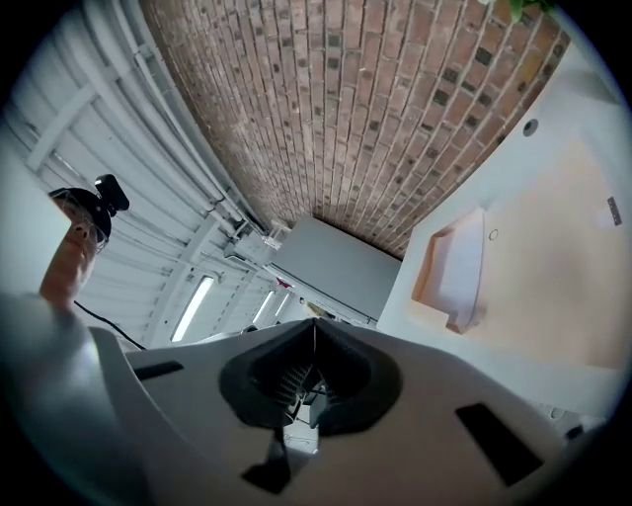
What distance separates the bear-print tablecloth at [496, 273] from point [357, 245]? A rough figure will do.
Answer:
This photo doesn't show any bear-print tablecloth.
